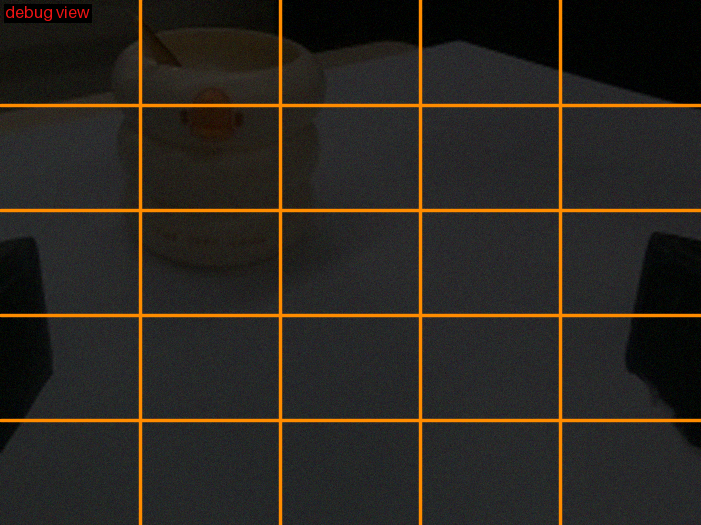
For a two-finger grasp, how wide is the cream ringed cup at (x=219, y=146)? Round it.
10 centimeters

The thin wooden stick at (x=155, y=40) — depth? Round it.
26 centimeters

